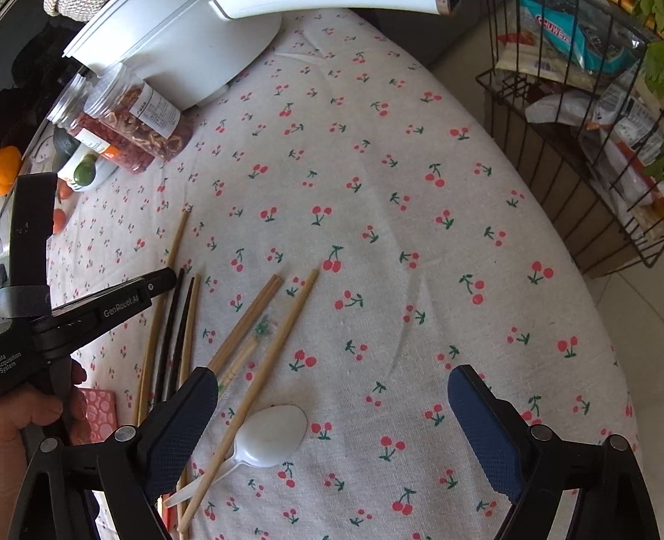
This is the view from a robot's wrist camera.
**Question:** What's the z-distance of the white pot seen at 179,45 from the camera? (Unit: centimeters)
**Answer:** 19.8

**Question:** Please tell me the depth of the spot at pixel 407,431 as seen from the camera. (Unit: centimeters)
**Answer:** 15.0

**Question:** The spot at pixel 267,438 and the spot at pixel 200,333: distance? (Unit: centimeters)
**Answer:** 9.4

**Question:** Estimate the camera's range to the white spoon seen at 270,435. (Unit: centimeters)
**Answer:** 17.1

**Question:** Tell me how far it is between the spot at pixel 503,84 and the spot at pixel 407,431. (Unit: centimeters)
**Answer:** 38.5

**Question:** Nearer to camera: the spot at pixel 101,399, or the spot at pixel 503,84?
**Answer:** spot at pixel 101,399

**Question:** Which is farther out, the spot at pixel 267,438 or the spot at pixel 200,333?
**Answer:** spot at pixel 200,333

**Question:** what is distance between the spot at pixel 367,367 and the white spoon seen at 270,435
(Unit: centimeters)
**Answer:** 7.6

